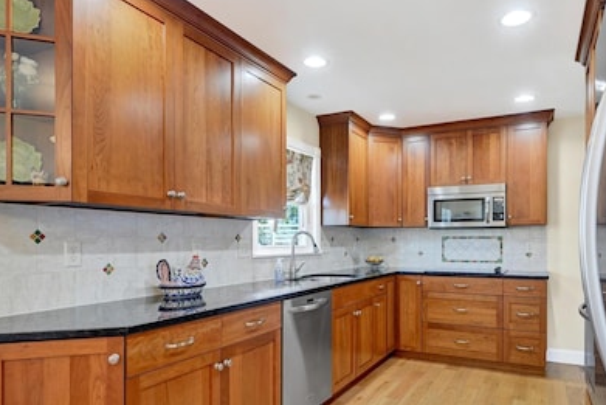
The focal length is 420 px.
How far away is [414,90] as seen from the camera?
347 cm

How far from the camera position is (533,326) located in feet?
11.7

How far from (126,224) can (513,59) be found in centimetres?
261

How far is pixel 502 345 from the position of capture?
368 cm

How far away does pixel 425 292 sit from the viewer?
13.6 feet

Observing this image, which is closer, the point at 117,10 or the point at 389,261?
the point at 117,10

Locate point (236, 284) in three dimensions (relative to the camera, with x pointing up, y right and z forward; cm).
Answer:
(-61, -47, 310)

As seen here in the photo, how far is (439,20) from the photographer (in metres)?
2.35

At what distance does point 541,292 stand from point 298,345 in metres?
2.38

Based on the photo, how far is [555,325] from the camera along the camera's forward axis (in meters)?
4.03

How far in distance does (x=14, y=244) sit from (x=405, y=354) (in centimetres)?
357

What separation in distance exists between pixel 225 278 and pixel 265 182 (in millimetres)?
736

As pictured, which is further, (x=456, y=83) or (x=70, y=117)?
(x=456, y=83)

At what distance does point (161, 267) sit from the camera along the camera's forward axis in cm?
247

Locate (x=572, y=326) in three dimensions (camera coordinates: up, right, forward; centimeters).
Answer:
(-126, 273, 395)

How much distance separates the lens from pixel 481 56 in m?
2.76

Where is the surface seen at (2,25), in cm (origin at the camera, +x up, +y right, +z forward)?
(68, -116, 186)

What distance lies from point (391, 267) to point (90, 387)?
3794 mm

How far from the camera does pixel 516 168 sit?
403 cm

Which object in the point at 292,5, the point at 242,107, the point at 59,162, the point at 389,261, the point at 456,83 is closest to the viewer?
the point at 59,162

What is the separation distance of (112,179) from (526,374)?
3.71 m

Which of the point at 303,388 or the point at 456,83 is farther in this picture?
the point at 456,83

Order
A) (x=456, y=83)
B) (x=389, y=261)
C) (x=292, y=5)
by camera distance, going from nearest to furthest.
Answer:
1. (x=292, y=5)
2. (x=456, y=83)
3. (x=389, y=261)
